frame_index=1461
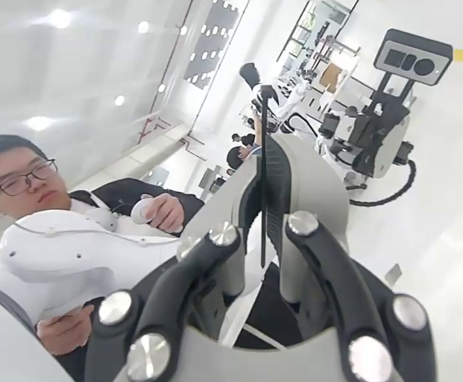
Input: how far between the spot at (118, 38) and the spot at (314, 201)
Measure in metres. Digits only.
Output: 6.71
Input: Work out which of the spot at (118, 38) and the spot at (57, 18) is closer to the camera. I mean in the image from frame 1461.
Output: spot at (57, 18)
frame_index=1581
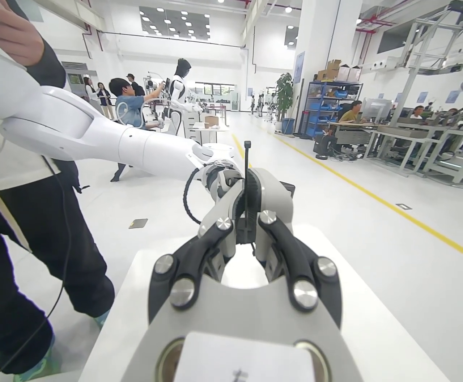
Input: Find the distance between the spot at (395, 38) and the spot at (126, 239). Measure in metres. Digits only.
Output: 8.35
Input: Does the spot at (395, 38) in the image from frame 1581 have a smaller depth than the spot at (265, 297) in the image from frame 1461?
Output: No
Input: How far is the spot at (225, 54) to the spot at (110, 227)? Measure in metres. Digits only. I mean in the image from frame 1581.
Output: 7.25
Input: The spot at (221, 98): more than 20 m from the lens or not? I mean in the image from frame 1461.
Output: No
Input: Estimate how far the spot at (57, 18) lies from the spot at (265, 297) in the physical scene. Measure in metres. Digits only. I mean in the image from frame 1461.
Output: 5.58
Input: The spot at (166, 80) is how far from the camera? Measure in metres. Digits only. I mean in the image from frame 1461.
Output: 7.58
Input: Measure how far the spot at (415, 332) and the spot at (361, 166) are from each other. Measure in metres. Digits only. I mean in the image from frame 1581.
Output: 2.91
